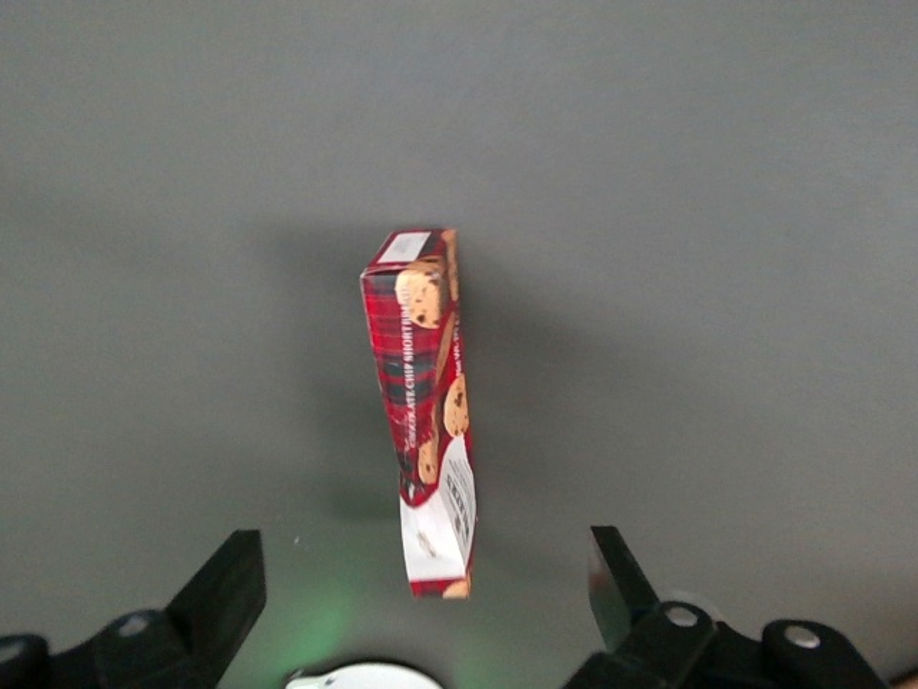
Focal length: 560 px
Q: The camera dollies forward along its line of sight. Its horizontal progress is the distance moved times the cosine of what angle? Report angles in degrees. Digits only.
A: 65
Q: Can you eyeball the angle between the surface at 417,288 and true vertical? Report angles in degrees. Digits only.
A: 78
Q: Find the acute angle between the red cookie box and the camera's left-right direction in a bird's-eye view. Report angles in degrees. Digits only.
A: 86
